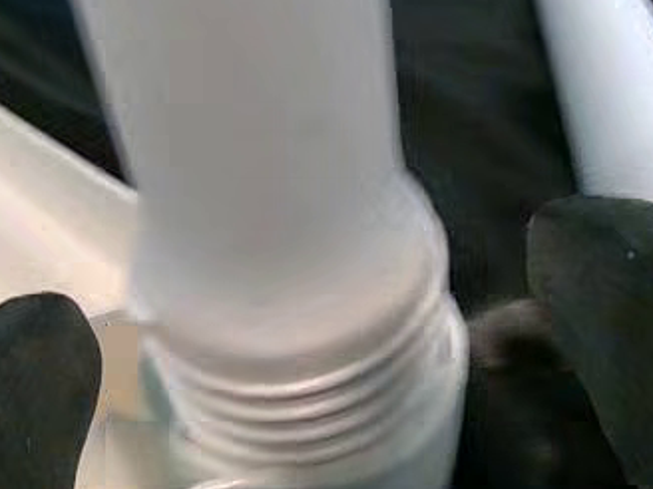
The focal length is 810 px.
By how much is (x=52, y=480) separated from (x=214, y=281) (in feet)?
0.100

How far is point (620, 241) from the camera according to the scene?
87 mm

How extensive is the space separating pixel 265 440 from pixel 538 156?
117 mm

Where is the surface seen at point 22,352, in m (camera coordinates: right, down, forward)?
(-0.031, 0.011, 0.081)

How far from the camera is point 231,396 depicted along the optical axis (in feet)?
0.350

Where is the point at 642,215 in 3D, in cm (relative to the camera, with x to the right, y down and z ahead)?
(3.4, -0.3, 9.1)

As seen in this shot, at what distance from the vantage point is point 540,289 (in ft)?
0.340

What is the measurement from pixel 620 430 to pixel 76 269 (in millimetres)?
127

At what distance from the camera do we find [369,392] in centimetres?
10.8

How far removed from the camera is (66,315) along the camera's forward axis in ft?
0.300

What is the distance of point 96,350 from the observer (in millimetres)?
95

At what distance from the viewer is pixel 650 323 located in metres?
0.080

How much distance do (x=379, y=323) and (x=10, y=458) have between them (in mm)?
48

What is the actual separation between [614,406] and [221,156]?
0.050m

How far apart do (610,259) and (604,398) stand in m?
0.017

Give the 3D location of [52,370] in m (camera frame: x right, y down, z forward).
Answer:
(-0.030, 0.014, 0.085)

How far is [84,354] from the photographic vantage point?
0.093m

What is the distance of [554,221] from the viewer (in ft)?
0.329
